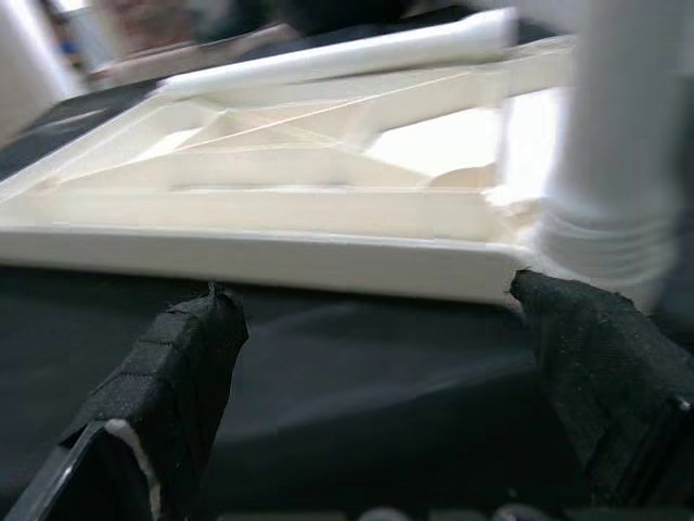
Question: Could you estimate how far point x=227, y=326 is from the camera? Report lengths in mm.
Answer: 93 millimetres

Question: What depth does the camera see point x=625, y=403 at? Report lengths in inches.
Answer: 2.7 inches

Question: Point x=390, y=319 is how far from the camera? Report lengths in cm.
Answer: 21.7 centimetres

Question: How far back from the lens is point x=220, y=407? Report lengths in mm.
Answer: 88 millimetres

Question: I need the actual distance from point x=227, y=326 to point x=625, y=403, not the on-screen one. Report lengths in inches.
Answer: 2.9 inches

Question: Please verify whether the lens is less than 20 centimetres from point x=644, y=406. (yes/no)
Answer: Yes

